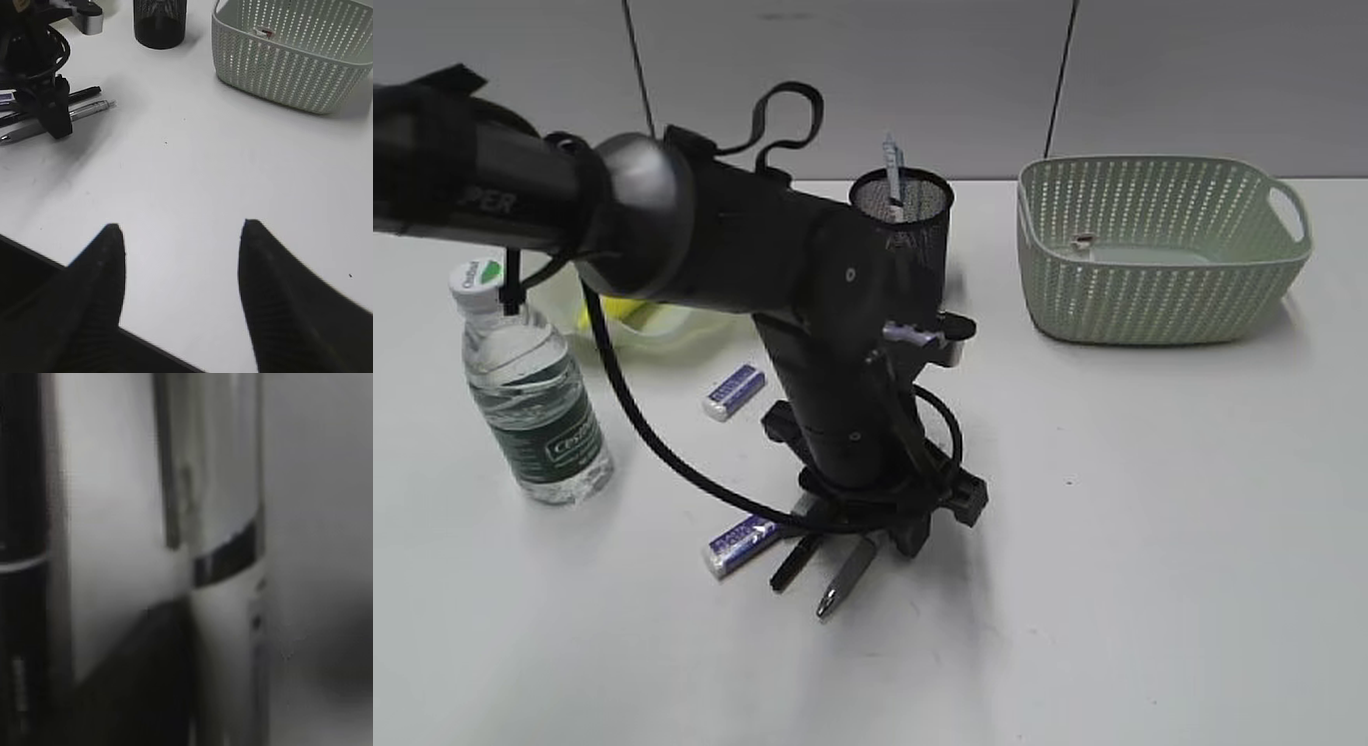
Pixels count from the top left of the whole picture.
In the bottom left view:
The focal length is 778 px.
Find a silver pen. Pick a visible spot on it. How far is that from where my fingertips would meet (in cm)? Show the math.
Where the fingertips would meet: at (289, 657), depth ≈ 12.0 cm
Silver pen: at (219, 497), depth ≈ 11.2 cm
Forward = object depth − fingertip depth = 11.2 − 12.0 = -0.8 cm
Right of the fingertips ≈ -1.0 cm
Down from the fingertips ≈ -2.5 cm
Distance = √(forward² + right² + down²) = √((-0.8)² + (-1.0)² + (-2.5)²) = 2.8 cm
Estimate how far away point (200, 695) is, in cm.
11.9
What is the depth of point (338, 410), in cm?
12.0
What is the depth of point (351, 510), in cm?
12.4
